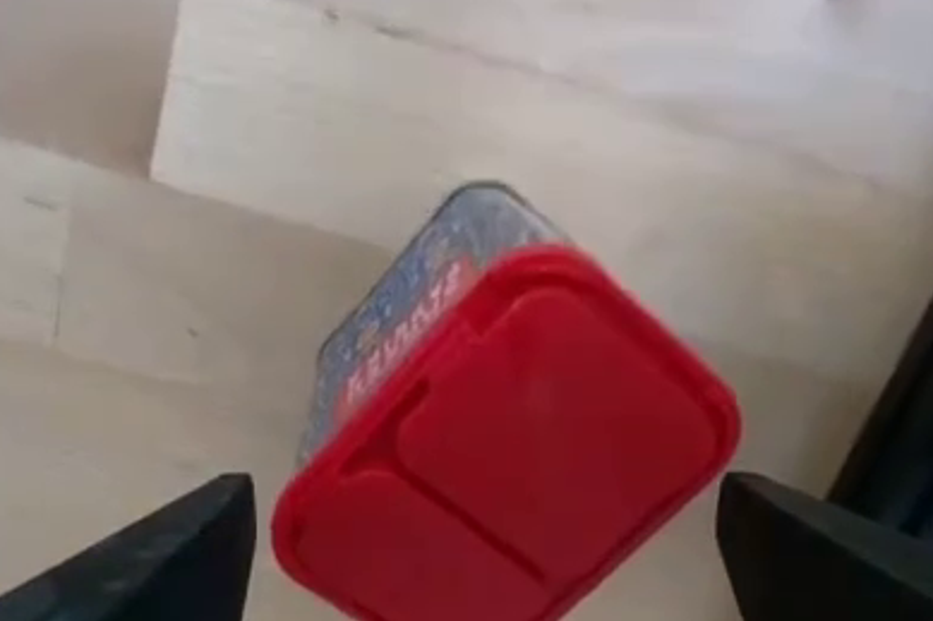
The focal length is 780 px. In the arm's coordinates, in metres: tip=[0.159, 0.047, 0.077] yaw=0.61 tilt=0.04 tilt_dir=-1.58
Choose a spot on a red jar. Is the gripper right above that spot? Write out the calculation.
Red jar: pixel (500, 454)
Where the gripper would land: (503, 495)
Error right in the picture ≈ -0.001 m
Error up in the picture ≈ 0.007 m
Picture right, in the arm's axes = (cos(yaw), sin(yaw)) = (cos(0.61), sin(0.61)) = (0.820, 0.573)
Picture up, in the arm's axes = (-sin(yaw), cos(yaw)) = (-0.573, 0.820)
Move = error right × picture right + error up × picture up = -0.001 × (0.820, 0.573) + 0.007 × (-0.573, 0.820) = (-0.005, 0.005) m
Goal = tip + move = (0.159, 0.047) + (-0.005, 0.005) = (0.154, 0.052) m
Length of the move = √((-0.005)² + 0.005²) = 0.007 m
Lined up (within 0.02 m)? 0.007 < 0.02, so yes
